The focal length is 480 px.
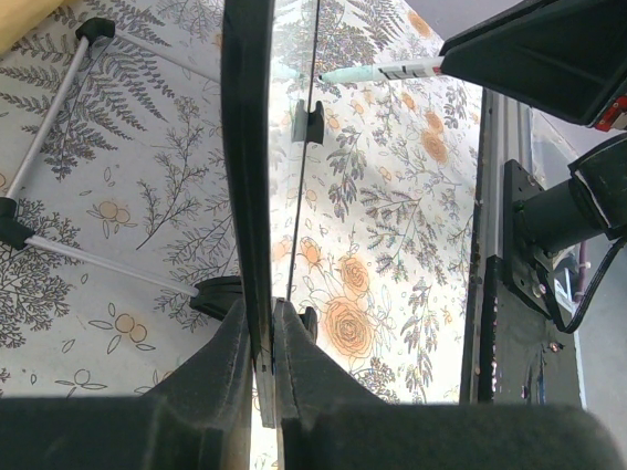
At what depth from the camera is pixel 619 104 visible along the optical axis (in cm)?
25.4

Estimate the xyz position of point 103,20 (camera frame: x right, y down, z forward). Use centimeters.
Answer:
(-13.0, -13.3, 28.6)

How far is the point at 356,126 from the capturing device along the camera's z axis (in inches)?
16.65

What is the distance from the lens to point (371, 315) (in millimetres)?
328

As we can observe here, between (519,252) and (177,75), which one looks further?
(519,252)

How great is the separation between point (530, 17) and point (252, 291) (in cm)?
22.5

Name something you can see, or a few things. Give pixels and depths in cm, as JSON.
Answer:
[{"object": "whiteboard", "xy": [247, 145], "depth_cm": 7.4}]

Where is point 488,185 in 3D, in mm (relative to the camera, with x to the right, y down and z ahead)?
(188, -54, 534)

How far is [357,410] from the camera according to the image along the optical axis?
0.033 metres

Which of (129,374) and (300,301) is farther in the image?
(300,301)

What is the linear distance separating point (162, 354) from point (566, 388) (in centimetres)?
38.0

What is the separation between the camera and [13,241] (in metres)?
0.199

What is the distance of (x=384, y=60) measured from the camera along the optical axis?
51.5 cm

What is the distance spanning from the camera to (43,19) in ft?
0.868

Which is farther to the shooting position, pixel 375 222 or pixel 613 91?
pixel 375 222

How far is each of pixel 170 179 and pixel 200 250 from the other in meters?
0.046

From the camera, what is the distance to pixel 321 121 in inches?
13.55

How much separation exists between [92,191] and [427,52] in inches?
18.97
